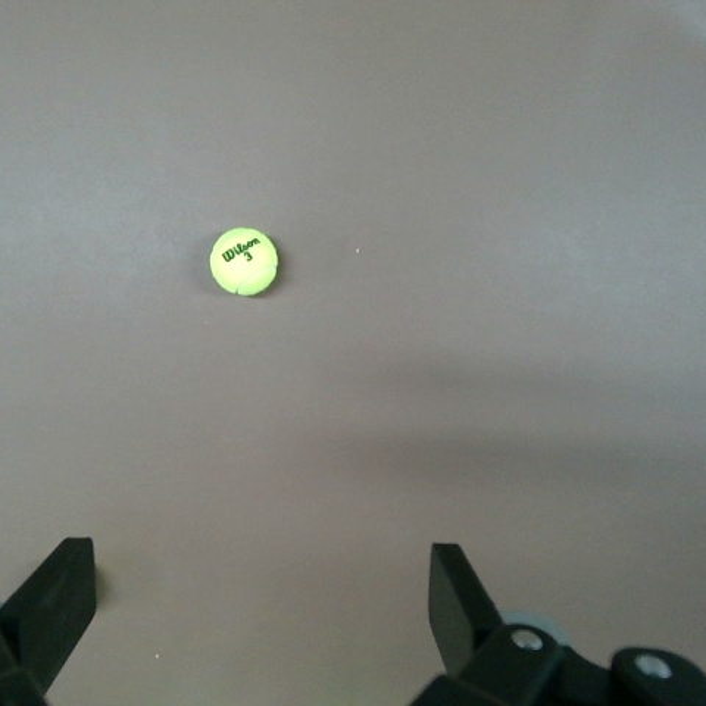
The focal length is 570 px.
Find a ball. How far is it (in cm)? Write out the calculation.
Pixel: (243, 261)
Opposite edges: (211, 261), (277, 261)
Apparent size = 277 − 211 = 66 px
Actual size ≈ 6.7 cm
Depth = focal length × actual size ÷ apparent size = 570 × 6.7 ÷ 66 = 57.9 cm
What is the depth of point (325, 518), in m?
0.663
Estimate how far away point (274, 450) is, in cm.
65.2
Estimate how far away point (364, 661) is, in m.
0.686
